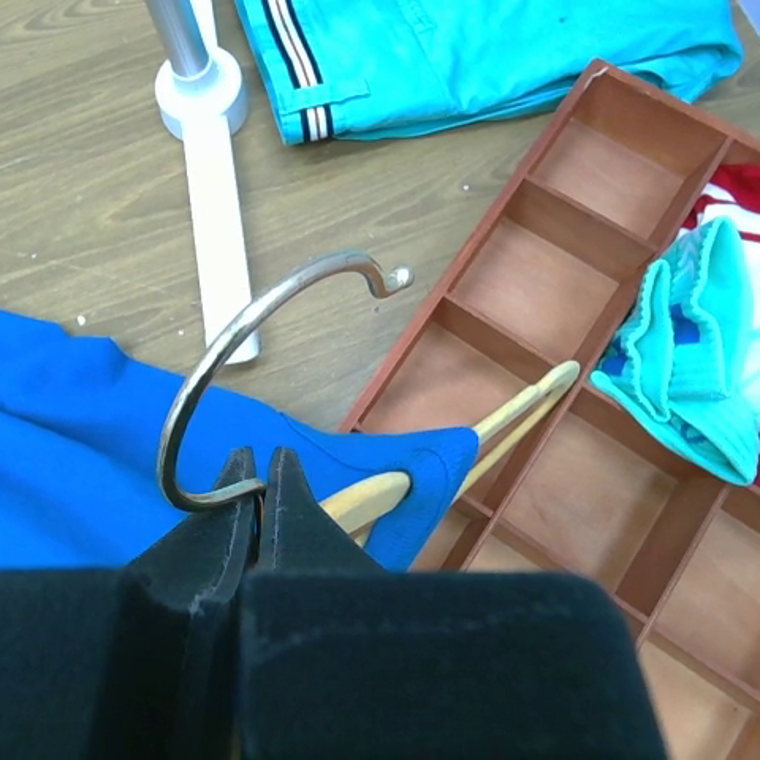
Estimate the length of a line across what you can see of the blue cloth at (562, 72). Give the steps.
True size ≈ 28.9 cm
Edges: (260, 72), (735, 72)
Size in the image = 735 − 260 = 475 px
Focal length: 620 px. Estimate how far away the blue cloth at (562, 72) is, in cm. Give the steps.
Distance = focal length × true size / size in the image = 620 × 28.9 / 475 = 37.7 cm
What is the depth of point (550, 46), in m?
0.382
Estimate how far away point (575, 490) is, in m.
0.345
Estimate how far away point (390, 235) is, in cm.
39.1
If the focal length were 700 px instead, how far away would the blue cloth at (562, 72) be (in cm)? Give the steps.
Distance = focal length × true size / size in the image = 700 × 28.9 / 475 = 42.6 cm
